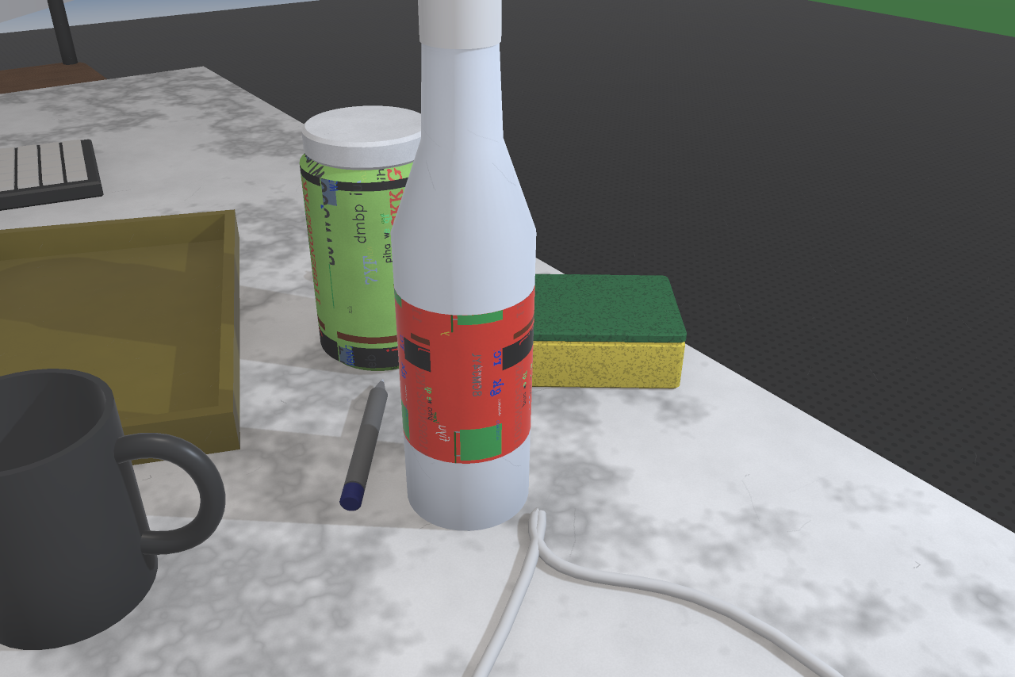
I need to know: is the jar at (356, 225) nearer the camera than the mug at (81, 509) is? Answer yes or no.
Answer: No
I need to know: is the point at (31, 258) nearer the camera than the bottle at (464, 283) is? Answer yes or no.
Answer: No
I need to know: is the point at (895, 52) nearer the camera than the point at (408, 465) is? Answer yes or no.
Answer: No
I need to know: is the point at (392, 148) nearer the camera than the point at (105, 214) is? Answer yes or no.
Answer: Yes
